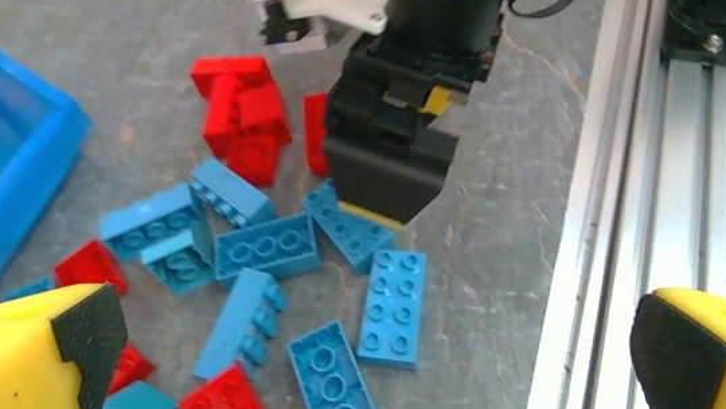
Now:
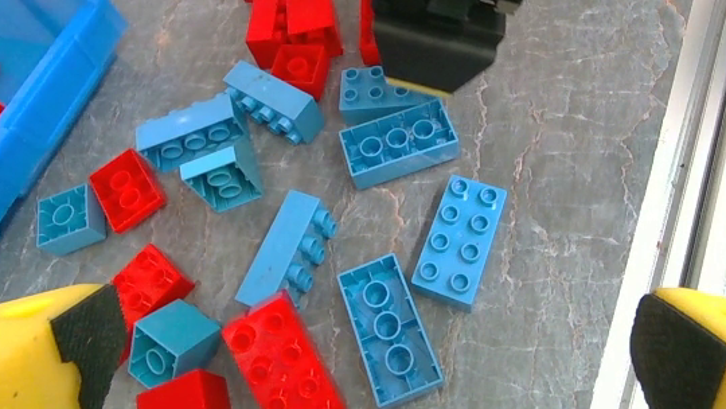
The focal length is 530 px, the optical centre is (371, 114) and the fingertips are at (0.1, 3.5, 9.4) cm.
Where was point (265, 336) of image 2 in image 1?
[220, 405]
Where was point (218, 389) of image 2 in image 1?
out of view
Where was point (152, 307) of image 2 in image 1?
[113, 389]
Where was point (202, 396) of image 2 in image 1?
out of view
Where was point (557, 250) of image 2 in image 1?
[485, 307]
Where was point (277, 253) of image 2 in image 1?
[231, 327]
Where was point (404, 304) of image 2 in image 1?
[349, 367]
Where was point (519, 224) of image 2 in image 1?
[451, 285]
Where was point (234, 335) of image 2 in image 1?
[191, 405]
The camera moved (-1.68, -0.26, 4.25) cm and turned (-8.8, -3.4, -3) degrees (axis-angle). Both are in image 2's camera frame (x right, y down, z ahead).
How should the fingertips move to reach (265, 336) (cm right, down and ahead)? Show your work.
Match in image 1: (220, 405)
Lens distortion: small
Corrected for the turn = (220, 405) rotated by (8.8, 3.4, 3) degrees = (251, 297)
Disparity in y = 297 - 336 = -39 px
Pixels from centre = 297 - 114 = 183 px
Depth = (focal length × move down - pixels from centre × move ahead) / disparity = (530 × (-0.26) - 183 × 4.25) / (-39) = (-137.8 - 777.75) / (-39) = -915.55 / (-39) = 23.5 cm
Right of the camera = (x - centre x) × depth / focal length = (265 - 371) × 23.5 / 530 = -4.7 cm
Down from the camera = (y - centre y) × depth / focal length = (336 - 114) × 23.5 / 530 = 9.8 cm
Offset = (right, down, depth) - fingertips = (-4.7, 9.8, 23.5) - (0.1, 3.5, 9.4) = (-4.8, 6.3, 14.1) cm
Between the fingers? no
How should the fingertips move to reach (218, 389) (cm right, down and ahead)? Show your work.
Match in image 1: out of view, so can't triangulate
Depth ≈ 25.7 cm
Right of the camera ≈ -7.5 cm
Down from the camera ≈ 13.5 cm
Offset = (right, down, depth) - fingertips = (-7.5, 13.5, 25.7) - (0.1, 3.5, 9.4) = (-7.6, 10.0, 16.3) cm
Between the fingers? no
